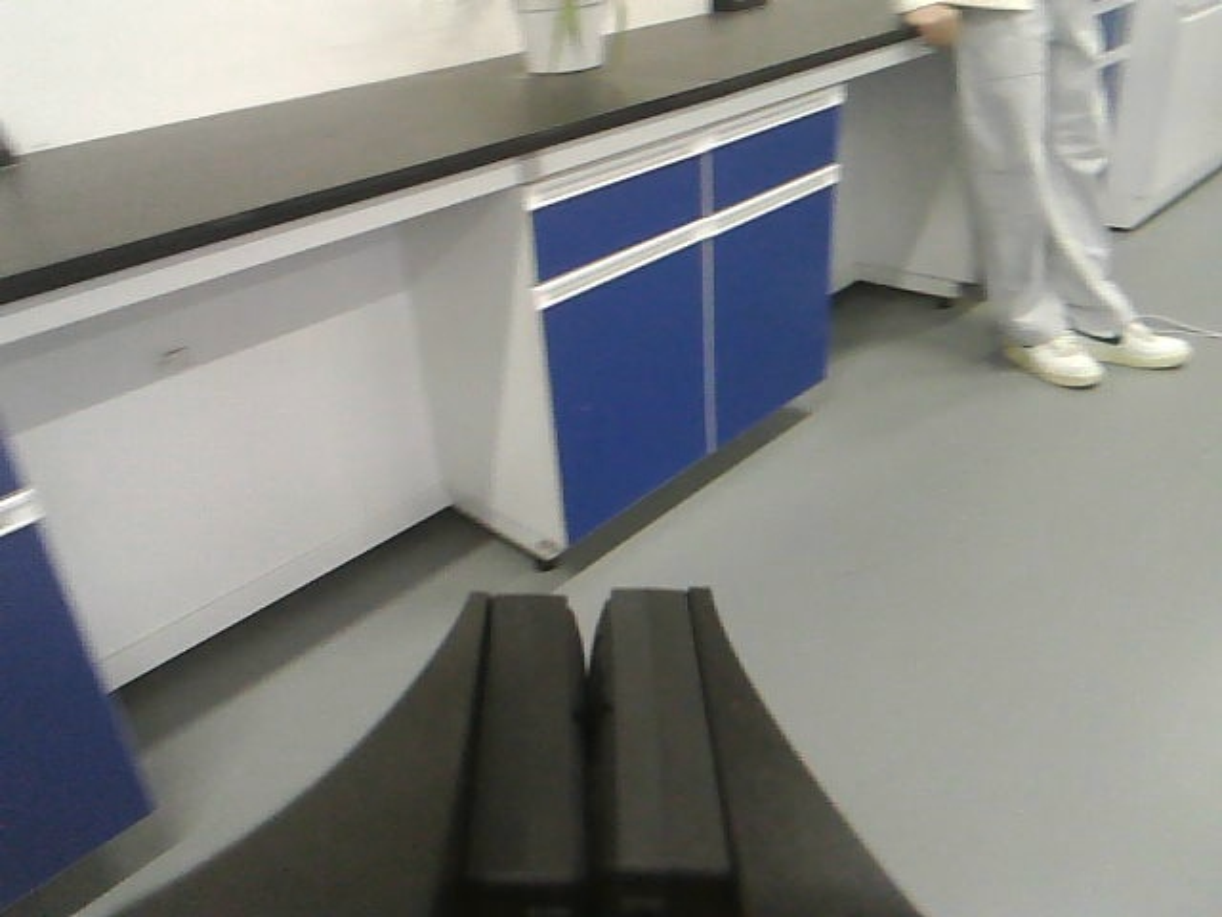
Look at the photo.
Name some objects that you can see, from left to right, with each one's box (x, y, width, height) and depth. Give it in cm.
blue cabinet: [0, 443, 149, 466], 107.3 cm
blue cabinet: [531, 92, 309, 451], 160.2 cm
white shoe: [1004, 332, 102, 56], 209.3 cm
white shoe: [1077, 321, 116, 48], 212.9 cm

